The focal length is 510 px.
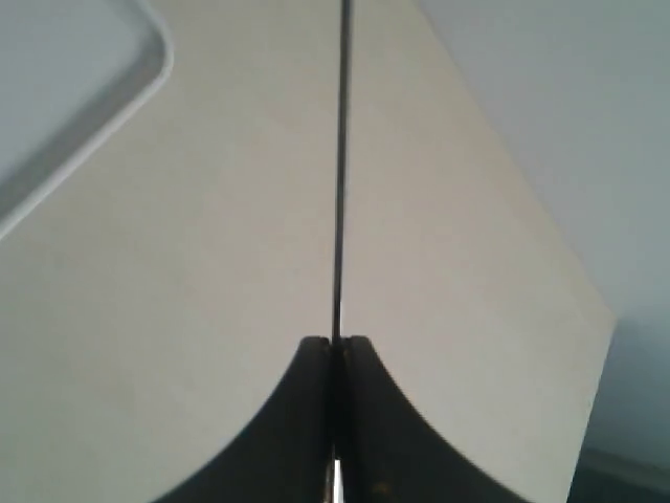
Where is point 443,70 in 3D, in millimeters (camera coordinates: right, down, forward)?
(110, -159, 515)

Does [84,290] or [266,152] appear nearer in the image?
[84,290]

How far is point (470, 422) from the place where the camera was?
20.16 inches

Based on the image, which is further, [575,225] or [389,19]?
[575,225]

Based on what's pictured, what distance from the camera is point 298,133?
0.407m

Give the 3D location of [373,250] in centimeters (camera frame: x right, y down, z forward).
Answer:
(3.5, 1.8, 44.8)

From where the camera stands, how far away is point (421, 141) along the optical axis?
0.492m

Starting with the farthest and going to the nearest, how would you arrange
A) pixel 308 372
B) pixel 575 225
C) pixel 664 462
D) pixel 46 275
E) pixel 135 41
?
pixel 664 462 > pixel 575 225 > pixel 135 41 > pixel 46 275 > pixel 308 372

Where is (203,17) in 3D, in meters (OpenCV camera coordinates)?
(-0.090, -0.148, 0.361)

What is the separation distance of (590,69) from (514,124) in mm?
106

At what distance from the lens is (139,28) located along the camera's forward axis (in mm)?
332

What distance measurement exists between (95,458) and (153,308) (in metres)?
0.092

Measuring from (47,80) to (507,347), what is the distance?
484 mm

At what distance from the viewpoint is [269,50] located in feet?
1.290

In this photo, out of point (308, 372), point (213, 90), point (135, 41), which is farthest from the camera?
point (213, 90)

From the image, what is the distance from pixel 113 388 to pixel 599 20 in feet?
1.485

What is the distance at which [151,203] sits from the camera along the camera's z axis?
1.097 ft

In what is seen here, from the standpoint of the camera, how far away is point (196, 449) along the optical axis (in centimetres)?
34.6

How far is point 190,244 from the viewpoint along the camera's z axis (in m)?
0.349

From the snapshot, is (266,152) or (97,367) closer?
(97,367)

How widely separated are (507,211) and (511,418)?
0.732ft

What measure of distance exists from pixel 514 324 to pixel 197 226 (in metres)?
0.377

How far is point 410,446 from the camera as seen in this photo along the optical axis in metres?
0.074
